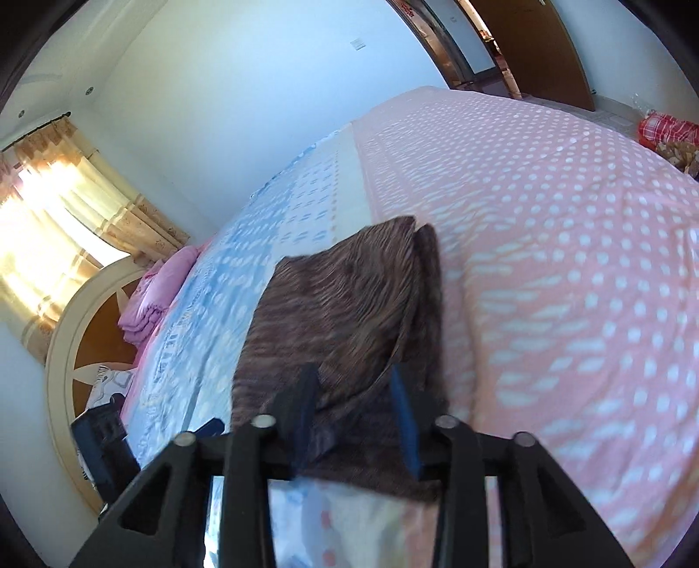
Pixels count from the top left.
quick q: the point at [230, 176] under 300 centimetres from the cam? Yep.
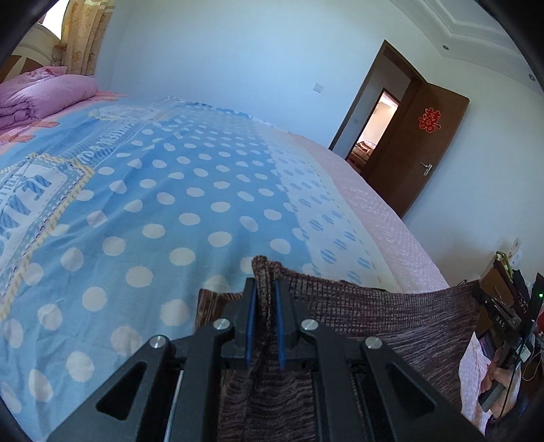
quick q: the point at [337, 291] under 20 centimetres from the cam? Yep.
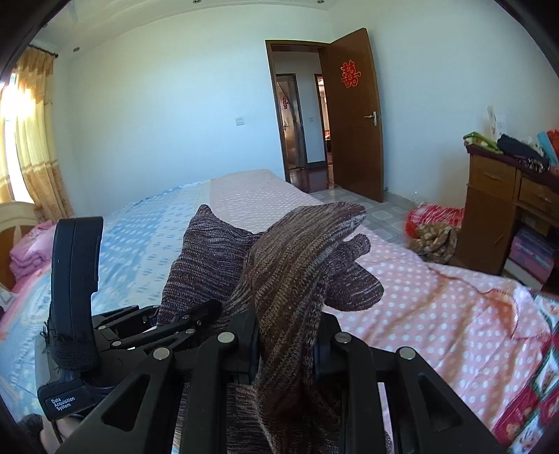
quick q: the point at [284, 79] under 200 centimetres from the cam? Nope.
